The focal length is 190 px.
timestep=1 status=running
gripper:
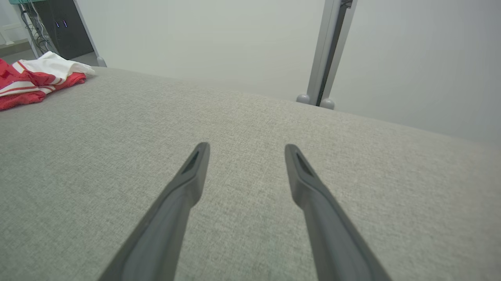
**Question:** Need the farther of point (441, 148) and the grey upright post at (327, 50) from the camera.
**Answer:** grey upright post at (327, 50)

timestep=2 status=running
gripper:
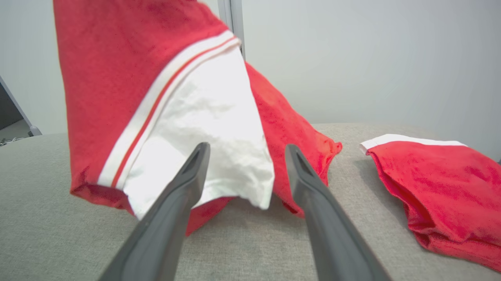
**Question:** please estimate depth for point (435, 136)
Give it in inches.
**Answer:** 13.5

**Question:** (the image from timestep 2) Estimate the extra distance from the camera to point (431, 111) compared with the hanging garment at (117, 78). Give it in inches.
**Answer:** 18.3

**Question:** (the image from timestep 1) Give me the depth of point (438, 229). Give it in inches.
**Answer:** 5.1

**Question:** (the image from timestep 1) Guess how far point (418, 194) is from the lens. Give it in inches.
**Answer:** 6.1

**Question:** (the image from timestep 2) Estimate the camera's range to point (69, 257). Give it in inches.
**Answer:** 7.2

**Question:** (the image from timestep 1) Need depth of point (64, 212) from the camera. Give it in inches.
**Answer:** 5.5

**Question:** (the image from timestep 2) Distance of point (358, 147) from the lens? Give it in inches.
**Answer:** 12.2

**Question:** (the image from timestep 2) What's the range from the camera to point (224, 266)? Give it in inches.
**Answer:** 6.7

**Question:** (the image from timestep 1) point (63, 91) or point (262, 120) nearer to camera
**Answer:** point (262, 120)

